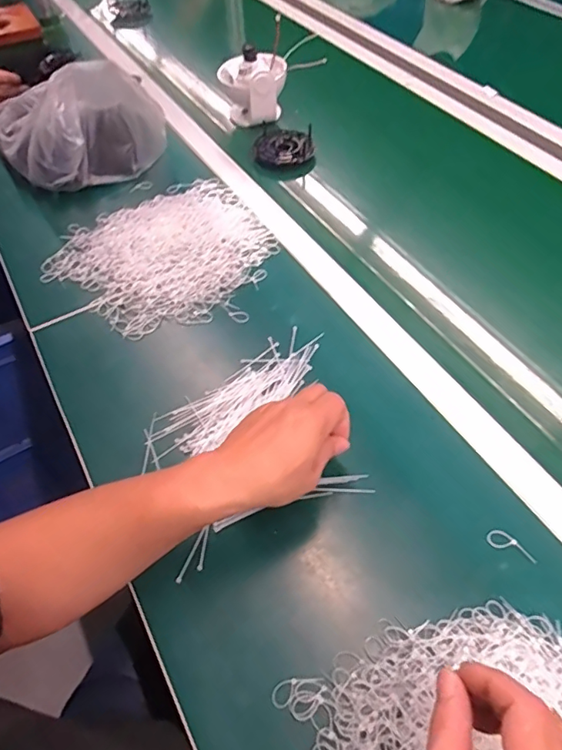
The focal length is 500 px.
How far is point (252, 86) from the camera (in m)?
0.824
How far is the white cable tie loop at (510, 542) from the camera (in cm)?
45.1
